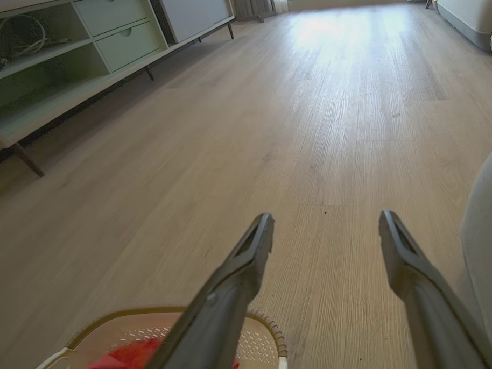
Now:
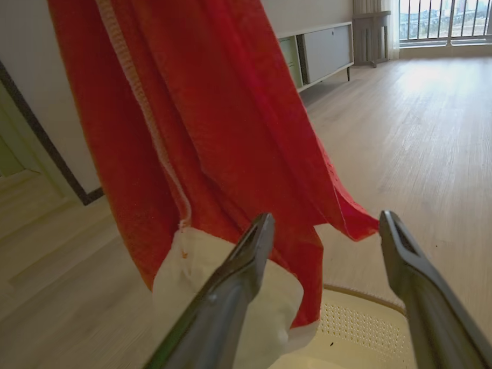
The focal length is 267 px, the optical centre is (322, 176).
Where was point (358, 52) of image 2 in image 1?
[241, 5]
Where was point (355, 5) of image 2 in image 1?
out of view
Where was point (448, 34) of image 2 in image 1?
out of view
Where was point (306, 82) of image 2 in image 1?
[172, 42]
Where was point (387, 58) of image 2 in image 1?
[276, 12]
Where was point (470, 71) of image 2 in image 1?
[359, 20]
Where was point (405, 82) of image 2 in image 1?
[294, 36]
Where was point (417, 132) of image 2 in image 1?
[307, 88]
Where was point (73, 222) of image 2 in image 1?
out of view
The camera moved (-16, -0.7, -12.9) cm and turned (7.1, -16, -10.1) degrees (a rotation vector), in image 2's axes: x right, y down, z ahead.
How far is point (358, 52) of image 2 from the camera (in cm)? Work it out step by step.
Match in image 1: (241, 5)
Lens distortion: small
Without the rotation = (241, 5) rotated by (-7.1, 16, 10.1) degrees = (346, 48)
Disparity in x = 346 - 358 = -12 px
Pixels from centre = 346 - 322 = 24 px
Depth = (focal length × move right - pixels from centre × move ahead) / disparity = (267 × (-16) - 24 × (-12.9)) / (-12) = (-4272 - (-309.6)) / (-12) = -3962.4 / (-12) = 330.2 cm
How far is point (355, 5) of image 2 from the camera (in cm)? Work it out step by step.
Match in image 1: out of view, so can't triangulate
Depth ≈ 316.3 cm
